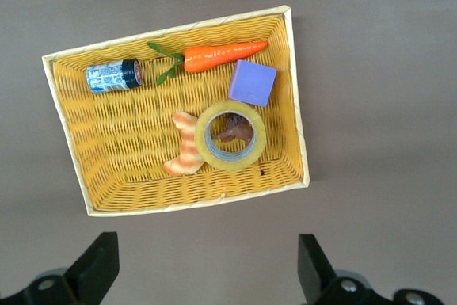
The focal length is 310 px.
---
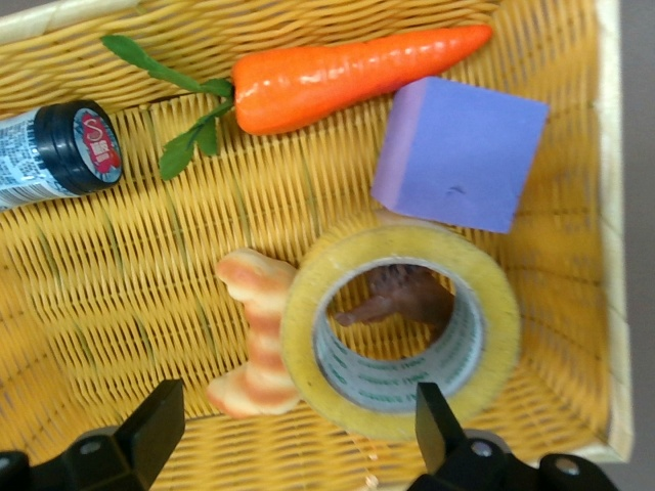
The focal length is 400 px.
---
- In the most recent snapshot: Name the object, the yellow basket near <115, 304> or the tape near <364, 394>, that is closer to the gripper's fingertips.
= tape
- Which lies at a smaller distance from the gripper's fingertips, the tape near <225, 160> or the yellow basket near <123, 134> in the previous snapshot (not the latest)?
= tape
